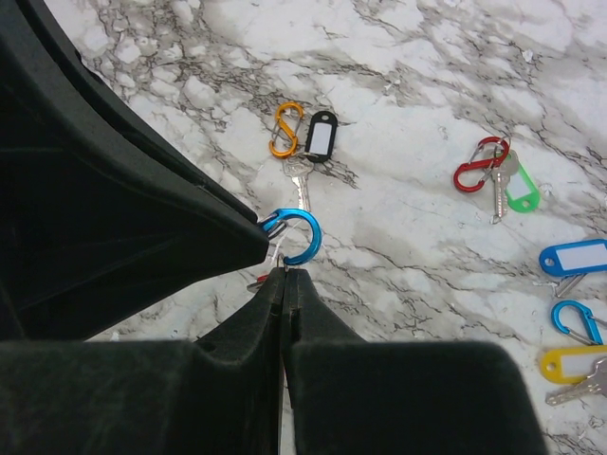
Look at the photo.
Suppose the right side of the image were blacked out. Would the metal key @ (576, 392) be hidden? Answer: yes
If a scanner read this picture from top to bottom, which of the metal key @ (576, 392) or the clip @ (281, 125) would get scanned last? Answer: the metal key
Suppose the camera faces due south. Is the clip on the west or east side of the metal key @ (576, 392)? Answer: east
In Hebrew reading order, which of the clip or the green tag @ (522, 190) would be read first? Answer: the green tag
